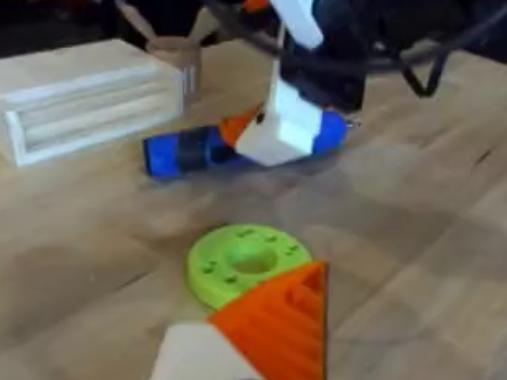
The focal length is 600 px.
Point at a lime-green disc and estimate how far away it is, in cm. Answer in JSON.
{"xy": [247, 264], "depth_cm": 45.2}
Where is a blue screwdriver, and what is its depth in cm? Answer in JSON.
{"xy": [200, 150], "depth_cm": 54.5}
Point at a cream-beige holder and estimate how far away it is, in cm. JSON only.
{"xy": [176, 64], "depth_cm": 65.8}
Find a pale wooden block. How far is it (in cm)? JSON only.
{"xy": [66, 96], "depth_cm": 57.1}
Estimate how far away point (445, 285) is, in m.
0.47
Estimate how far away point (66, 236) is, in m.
0.46
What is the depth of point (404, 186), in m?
0.59
